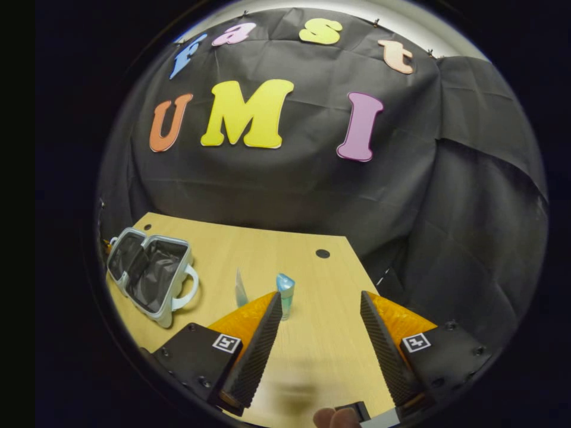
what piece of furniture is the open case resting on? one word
Table

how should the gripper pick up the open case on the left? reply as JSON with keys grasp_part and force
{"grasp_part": "handle", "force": "gentle"}

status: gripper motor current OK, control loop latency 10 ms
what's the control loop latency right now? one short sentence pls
The control loop latency is 10 ms.

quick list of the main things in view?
Table, open case, small teal tube, gripper jaws, dark curtain, colorful letters

Say the depth of the spot at 316,137. (Unit: inches) Number only.
25.1

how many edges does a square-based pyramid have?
Eight edges

